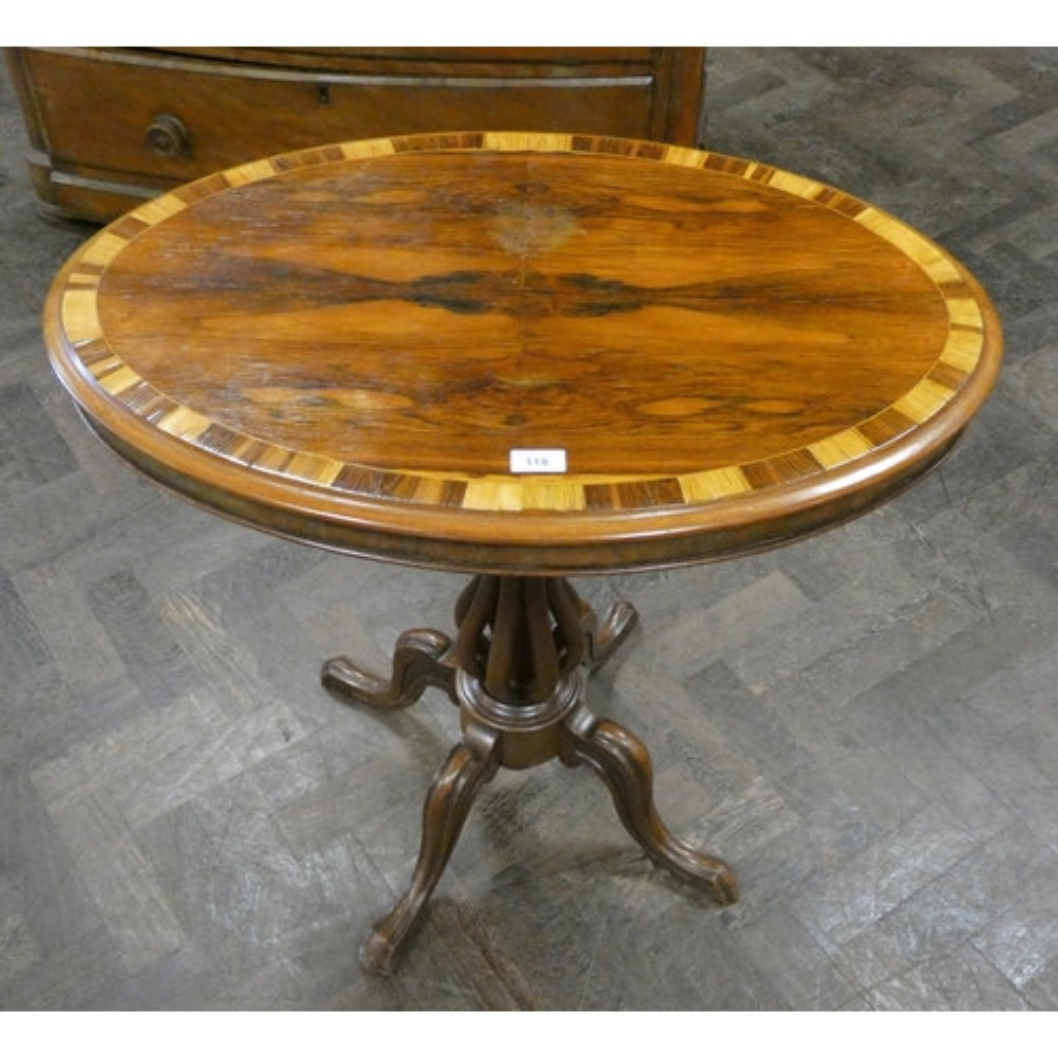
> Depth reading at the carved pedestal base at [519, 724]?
1.86 metres
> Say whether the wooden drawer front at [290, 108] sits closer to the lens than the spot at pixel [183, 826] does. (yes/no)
no
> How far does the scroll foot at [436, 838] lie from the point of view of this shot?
1.85 metres
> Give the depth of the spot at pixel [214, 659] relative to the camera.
2.18 metres
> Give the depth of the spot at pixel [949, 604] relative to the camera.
2.26 metres
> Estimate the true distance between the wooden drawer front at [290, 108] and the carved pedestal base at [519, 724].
1.18 metres
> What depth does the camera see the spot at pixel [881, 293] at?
1.62 metres
